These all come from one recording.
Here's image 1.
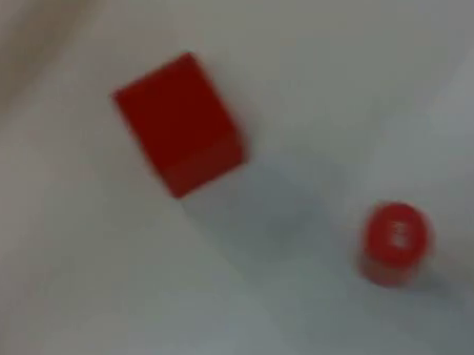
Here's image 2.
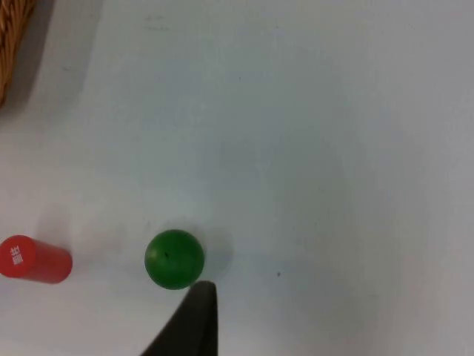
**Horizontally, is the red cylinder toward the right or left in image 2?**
Left

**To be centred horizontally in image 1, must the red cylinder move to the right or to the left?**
Left

